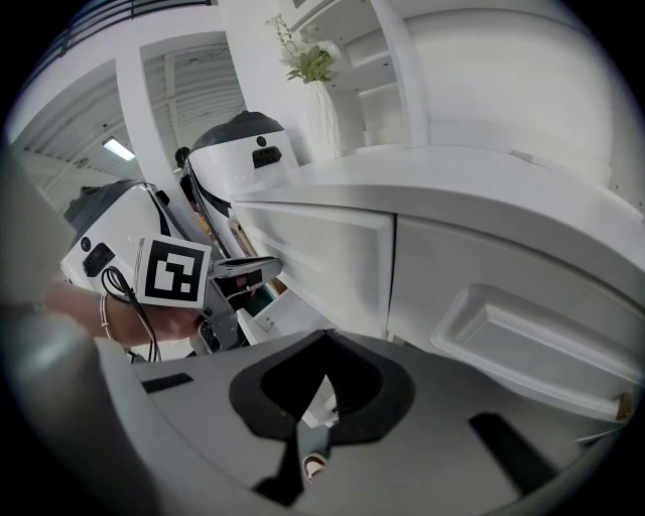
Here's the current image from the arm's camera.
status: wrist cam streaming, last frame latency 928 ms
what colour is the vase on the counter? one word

White

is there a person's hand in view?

Yes, a hand is visible on the left side.

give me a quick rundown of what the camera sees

A fisheye view of a bright room with white cabinetry, a curved countertop and a vase of flowers on top. On the left, a hand is holding a device with a square black-and-white marker on it, near two white machines with dark tops. Grey and black parts of the gripper fill the bottom of the frame.

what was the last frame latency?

The last frame latency was 928 ms.

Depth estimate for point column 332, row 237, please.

Approx. 119 mm

